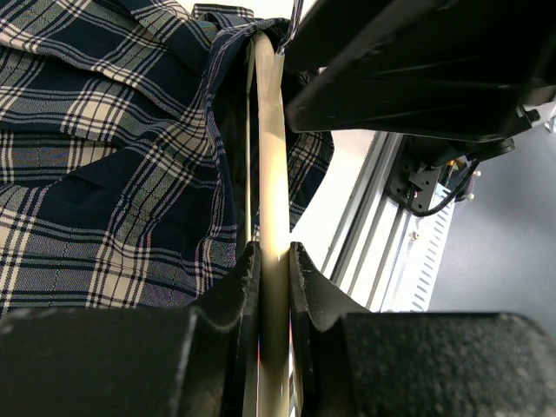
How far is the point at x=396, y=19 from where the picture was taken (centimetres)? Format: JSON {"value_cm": 11.0}
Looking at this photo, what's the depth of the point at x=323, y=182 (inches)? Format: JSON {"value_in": 16.5}
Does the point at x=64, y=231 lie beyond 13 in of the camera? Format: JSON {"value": false}
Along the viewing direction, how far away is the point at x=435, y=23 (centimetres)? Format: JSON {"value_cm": 10.9}
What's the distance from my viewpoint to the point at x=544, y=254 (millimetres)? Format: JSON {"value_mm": 552}
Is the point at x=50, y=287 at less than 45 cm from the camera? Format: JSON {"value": true}
